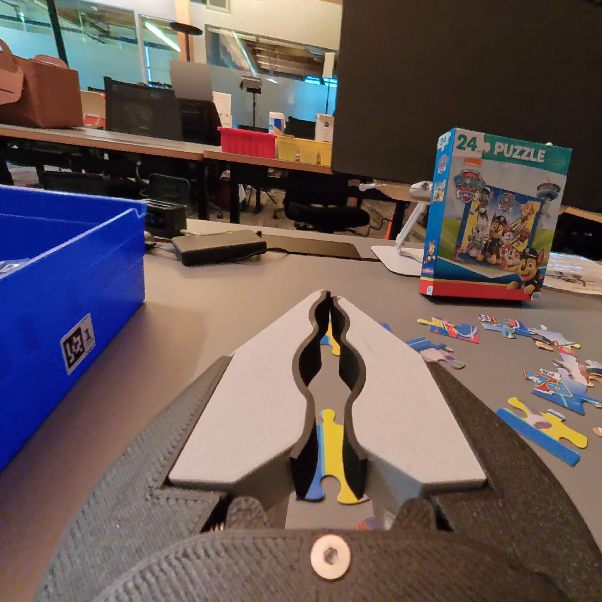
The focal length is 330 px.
**Question:** Can you tell if pixel (x=247, y=303) is more than 20 centimetres away from the camera? Format: JSON
**Answer:** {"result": true}

**Question:** Between the grey desk seen at (x=214, y=311) and the blue bin seen at (x=34, y=298), how far is it? Report lengths in centimetres. Format: JSON
**Answer:** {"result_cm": 18.7}

**Question:** Looking at this photo, what's the depth of the blue bin seen at (x=34, y=298)? Report lengths in centimetres. Format: JSON
**Answer:** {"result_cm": 20.0}

**Question:** Can you measure pixel (x=189, y=317) to pixel (x=247, y=303)? Report lengths in centimetres. Format: JSON
**Answer:** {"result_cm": 6.9}

